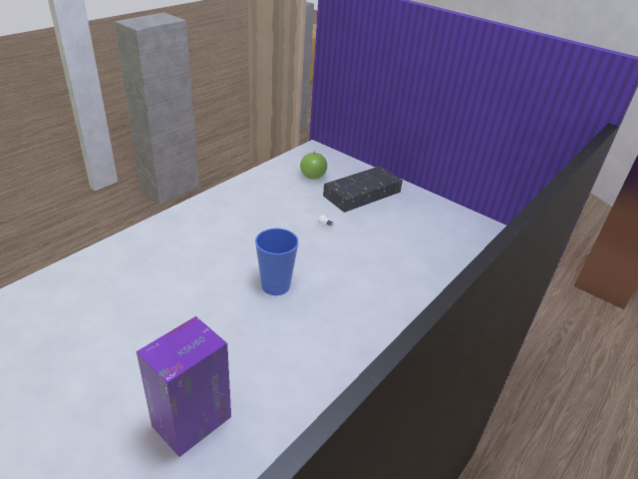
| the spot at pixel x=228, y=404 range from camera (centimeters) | 78.1 |
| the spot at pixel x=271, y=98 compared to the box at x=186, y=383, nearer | box at x=186, y=383 |
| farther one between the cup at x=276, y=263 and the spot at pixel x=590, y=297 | spot at pixel x=590, y=297 |
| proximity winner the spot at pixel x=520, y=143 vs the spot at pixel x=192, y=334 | spot at pixel x=192, y=334 |
